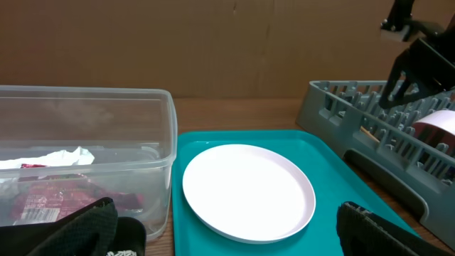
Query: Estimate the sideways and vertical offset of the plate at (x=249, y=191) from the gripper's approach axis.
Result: 3.1 cm to the right / 15.7 cm down
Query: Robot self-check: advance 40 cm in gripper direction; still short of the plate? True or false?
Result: false
